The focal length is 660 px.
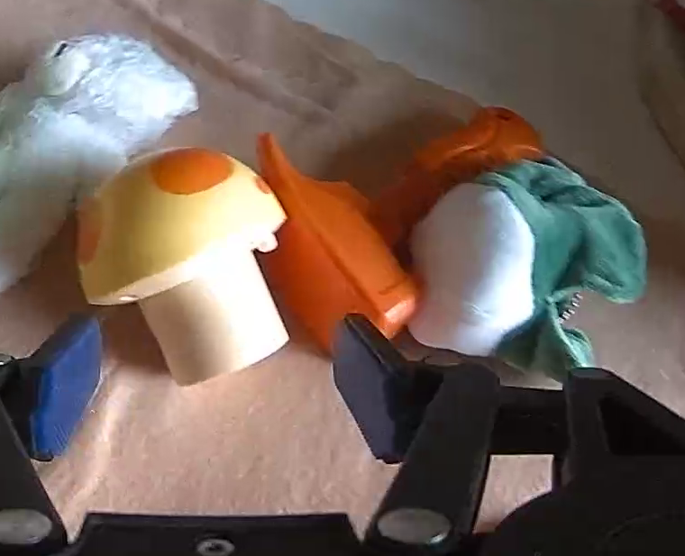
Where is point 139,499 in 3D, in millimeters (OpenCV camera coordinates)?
(-59, 70, 193)

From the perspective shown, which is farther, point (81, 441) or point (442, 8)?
point (442, 8)

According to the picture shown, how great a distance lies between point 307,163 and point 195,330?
10.7 centimetres

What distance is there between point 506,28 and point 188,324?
283 mm

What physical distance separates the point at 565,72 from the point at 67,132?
0.278 metres

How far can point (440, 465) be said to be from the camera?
0.075m

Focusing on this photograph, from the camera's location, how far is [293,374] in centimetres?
22.8

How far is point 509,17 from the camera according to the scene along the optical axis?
0.382m

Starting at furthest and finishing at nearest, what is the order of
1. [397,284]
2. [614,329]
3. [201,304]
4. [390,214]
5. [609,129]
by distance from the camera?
[609,129] → [614,329] → [390,214] → [397,284] → [201,304]

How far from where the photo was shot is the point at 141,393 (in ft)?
0.689

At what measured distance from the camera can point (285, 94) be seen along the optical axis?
292 mm

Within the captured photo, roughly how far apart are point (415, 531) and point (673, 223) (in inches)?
11.96

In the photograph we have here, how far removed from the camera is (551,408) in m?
0.093

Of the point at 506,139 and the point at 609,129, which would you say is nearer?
the point at 506,139

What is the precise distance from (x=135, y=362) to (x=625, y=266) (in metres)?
0.168

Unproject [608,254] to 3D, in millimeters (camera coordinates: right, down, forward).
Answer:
(91, -5, 219)

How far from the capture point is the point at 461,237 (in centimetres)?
21.3

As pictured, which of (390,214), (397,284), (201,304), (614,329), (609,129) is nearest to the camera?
(201,304)

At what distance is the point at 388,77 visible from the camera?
32.1cm

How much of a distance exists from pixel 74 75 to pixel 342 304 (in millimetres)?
123

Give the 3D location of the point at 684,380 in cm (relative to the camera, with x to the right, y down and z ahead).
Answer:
(14.9, 4.9, 26.4)

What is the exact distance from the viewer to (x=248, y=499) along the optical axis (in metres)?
0.202

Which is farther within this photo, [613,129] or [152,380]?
[613,129]
